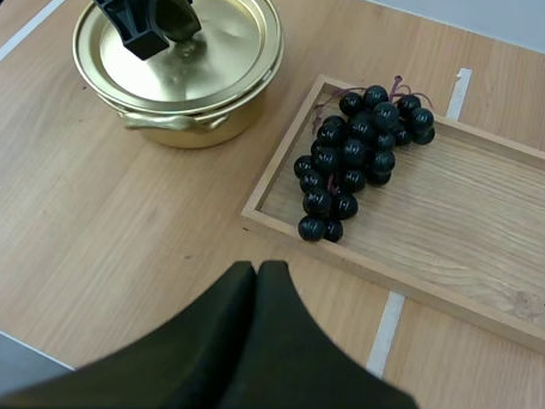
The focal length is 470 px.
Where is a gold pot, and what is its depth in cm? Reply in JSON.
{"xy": [190, 97], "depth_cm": 35.8}
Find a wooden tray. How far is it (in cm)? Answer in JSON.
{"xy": [479, 229], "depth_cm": 37.5}
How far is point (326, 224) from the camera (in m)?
0.351
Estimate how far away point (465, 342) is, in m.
0.335
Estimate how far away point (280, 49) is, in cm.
38.9
